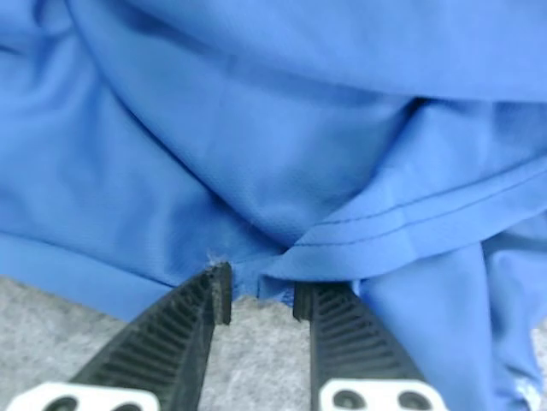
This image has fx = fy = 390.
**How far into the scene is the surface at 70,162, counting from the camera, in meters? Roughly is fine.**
0.14

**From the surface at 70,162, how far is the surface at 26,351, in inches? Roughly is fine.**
3

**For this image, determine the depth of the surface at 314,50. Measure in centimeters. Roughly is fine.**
12

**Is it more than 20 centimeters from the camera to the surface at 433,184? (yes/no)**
no

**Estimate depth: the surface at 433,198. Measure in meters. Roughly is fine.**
0.12

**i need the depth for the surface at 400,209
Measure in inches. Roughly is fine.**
5

